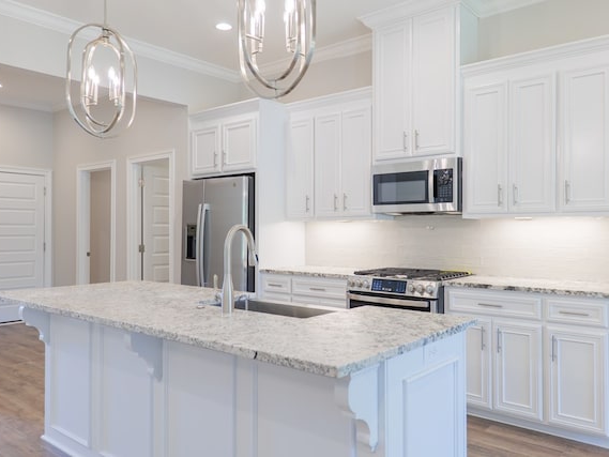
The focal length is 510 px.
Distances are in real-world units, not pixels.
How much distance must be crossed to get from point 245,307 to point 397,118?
209cm

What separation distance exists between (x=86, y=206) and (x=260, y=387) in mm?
5740

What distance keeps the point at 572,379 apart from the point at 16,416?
141 inches

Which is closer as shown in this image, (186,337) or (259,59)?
(186,337)

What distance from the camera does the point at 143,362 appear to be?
7.72ft

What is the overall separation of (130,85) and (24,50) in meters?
0.93

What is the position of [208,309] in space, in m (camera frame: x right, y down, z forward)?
(-0.43, 0.36, 2.25)

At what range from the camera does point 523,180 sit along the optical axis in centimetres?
334

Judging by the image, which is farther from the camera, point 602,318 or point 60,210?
point 60,210

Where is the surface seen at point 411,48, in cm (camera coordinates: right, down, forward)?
(82, -137, 385)

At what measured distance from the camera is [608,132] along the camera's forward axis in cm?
302

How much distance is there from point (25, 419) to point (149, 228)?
3033 millimetres

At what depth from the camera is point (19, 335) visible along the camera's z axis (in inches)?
237

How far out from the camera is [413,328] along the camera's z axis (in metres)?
1.82

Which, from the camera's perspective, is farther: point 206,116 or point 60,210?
point 60,210

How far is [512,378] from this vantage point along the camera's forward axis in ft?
10.4

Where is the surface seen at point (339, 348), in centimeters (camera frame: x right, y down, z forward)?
(11, 36, 154)

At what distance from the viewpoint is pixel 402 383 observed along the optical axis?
1694 millimetres

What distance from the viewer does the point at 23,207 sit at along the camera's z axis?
274 inches

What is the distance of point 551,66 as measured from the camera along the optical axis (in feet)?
10.6

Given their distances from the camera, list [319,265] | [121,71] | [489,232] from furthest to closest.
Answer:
[319,265] → [489,232] → [121,71]

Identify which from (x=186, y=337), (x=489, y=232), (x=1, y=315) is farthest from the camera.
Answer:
(x=1, y=315)

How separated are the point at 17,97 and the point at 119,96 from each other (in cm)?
482
